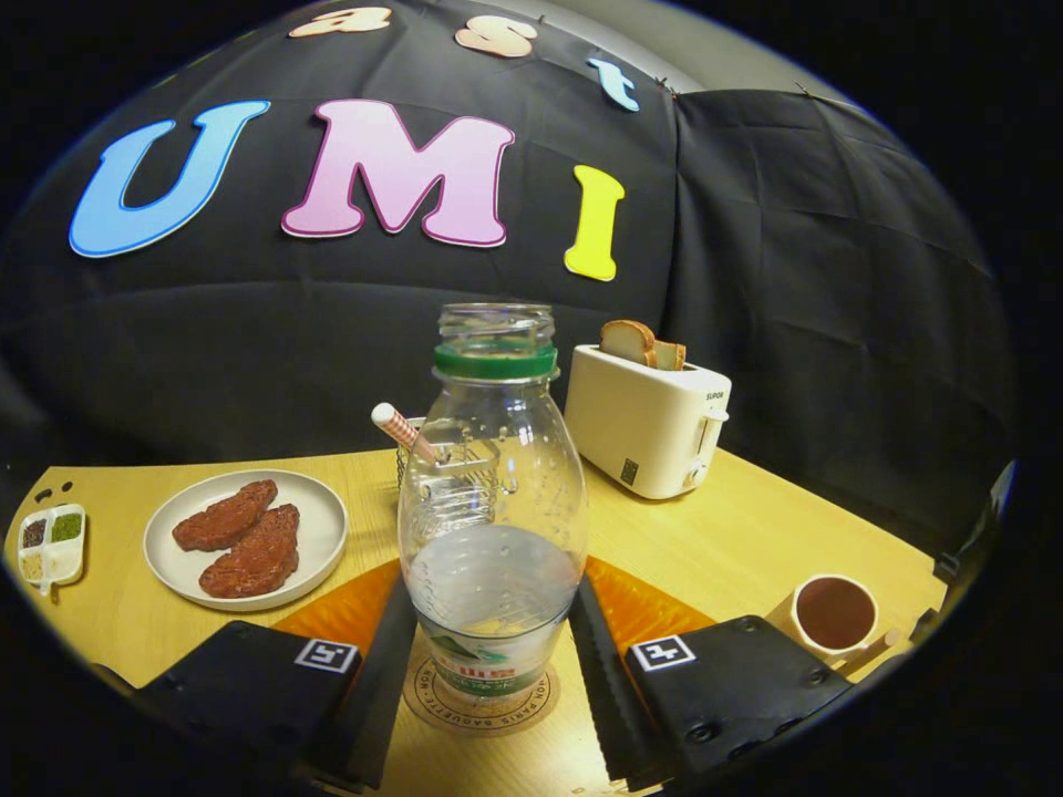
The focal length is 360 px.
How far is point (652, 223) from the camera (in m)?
0.728
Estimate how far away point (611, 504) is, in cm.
36.5
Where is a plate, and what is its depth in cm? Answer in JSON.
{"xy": [295, 494], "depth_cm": 31.4}
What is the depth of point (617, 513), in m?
0.348
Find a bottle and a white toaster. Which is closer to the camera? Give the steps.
Bottle: at (492, 518), depth ~ 8.9 cm
White toaster: at (644, 413), depth ~ 35.2 cm
Comparison: 8.9 < 35.2
Answer: bottle
